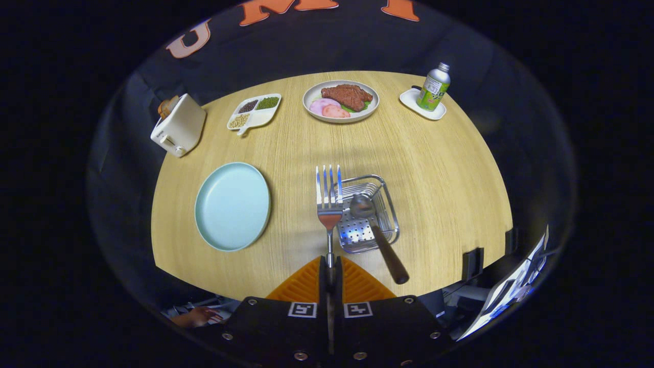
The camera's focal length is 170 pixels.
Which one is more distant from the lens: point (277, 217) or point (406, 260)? point (277, 217)
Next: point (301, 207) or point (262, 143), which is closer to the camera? point (301, 207)
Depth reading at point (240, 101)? 46.9 cm
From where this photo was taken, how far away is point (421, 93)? 34.5 cm
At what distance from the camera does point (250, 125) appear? 38.4 cm
